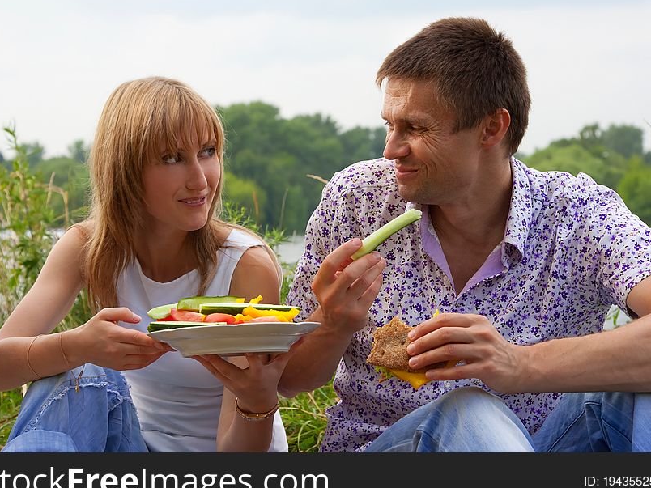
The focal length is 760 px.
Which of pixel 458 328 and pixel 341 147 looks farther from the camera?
pixel 341 147

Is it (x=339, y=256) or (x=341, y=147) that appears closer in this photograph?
(x=339, y=256)

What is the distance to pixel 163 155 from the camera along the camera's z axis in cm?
267

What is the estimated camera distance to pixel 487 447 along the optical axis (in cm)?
204

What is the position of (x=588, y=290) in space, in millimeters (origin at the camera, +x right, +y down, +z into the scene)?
(912, 160, 2632)

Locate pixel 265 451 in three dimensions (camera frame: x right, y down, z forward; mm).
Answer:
(-206, 720, 2613)

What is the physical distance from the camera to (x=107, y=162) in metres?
2.80

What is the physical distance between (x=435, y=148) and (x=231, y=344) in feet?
3.27

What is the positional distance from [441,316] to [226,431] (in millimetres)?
901

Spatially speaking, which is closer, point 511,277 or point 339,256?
point 339,256

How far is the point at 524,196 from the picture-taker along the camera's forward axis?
8.75 feet

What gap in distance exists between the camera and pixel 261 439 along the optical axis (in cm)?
253

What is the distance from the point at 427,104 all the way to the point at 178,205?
93cm

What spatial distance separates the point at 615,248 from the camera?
251cm

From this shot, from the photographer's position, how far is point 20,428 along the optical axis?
2359 mm

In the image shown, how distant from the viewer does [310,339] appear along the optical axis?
253cm

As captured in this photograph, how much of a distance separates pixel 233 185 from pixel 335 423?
106 inches

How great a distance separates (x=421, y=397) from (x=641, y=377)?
2.36ft

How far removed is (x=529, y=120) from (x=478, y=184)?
37cm

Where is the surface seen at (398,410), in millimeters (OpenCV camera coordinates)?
(260, 591, 2681)

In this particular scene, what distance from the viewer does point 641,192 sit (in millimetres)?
4687
